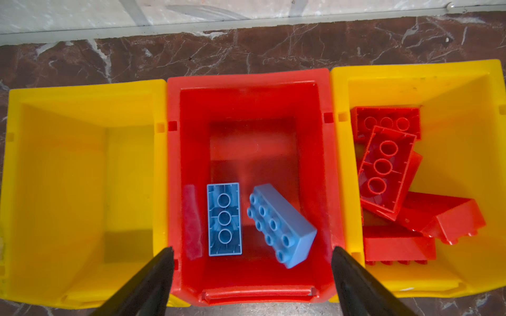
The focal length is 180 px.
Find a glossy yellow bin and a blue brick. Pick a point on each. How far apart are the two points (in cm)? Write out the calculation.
Glossy yellow bin: at (457, 92), depth ≈ 14.5 cm
Blue brick: at (288, 232), depth ≈ 13.7 cm
Difference in the image plane ≈ 17.4 cm
Depth difference = 14.5 - 13.7 = 0.8 cm
Straight-line distance = sqrt(difference in the image plane^2 + depth difference^2) = sqrt(17.4^2 + 0.8^2) = 17.4 cm
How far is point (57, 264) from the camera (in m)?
0.15
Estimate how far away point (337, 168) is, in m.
0.12
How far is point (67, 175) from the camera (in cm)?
16.3
